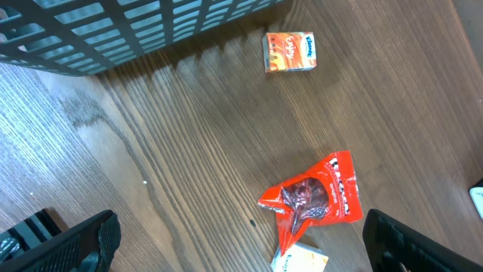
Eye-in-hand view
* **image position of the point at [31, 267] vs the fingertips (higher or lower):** Lower.
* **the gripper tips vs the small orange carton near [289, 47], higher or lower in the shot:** Lower.
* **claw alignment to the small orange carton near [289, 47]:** Right by 0.069 m / up by 0.032 m.
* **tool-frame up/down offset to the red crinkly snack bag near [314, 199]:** Down by 0.158 m.
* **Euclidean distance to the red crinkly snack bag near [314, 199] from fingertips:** 0.274 m.
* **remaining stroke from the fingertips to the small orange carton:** 0.300 m.
